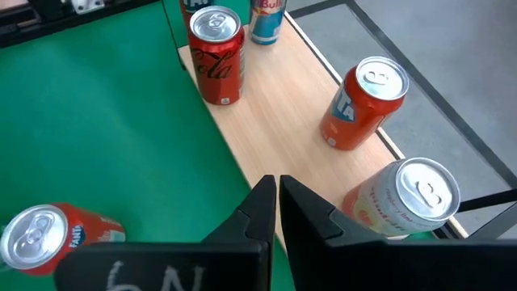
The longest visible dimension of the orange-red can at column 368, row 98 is 0.123 m.
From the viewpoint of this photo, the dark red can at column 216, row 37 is 0.276 m away.
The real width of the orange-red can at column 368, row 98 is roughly 0.060 m.
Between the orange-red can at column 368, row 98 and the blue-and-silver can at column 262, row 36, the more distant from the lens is the blue-and-silver can.
